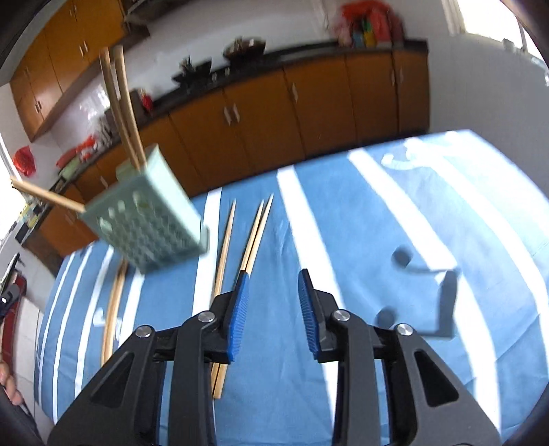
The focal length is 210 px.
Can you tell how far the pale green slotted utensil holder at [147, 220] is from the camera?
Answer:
That's 21.2 cm.
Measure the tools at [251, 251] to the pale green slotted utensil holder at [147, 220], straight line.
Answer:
Close to 13.0 cm.
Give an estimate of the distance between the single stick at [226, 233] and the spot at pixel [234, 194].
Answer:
9.2 cm
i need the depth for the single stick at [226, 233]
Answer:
It's roughly 28.6 cm from the lens.
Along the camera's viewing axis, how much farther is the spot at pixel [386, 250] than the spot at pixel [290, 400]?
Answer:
The spot at pixel [386, 250] is farther by 7.5 cm.
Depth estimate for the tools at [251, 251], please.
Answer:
Approximately 25.1 cm.
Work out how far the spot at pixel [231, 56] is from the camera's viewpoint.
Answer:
Roughly 105.9 cm.
